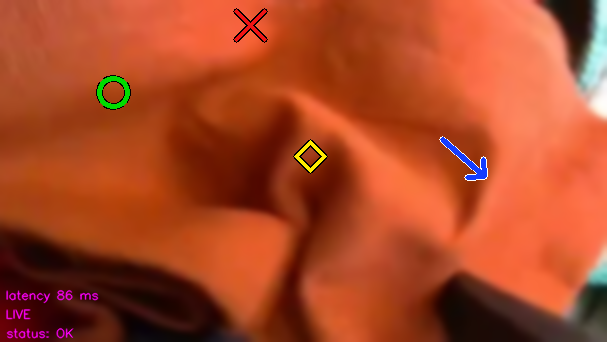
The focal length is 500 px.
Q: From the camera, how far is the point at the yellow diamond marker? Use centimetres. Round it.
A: Depth: 9 centimetres.
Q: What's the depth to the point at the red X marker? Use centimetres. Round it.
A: It's about 9 centimetres away.
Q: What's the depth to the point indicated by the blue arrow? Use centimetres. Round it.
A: Somewhere near 10 centimetres.
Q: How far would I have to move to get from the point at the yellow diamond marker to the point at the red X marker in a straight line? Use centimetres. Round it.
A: About 3 centimetres apart.
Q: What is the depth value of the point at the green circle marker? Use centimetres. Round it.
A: Estimated at 9 centimetres.
